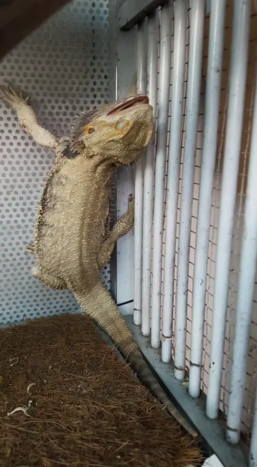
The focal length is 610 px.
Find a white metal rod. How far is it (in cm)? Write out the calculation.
Position in the image: (148, 170)
Opposite edges: (143, 333), (156, 12)
Span in the image = √((156 − 143)² + (333 − 12)²) = 321 px
Real span ≈ 40.0 cm
Distance = focal length × real span ÷ span in the image = 610 × 40.0 ÷ 321 = 76.0 cm
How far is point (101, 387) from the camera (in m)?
0.71
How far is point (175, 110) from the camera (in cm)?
67.3
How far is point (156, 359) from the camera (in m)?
0.76
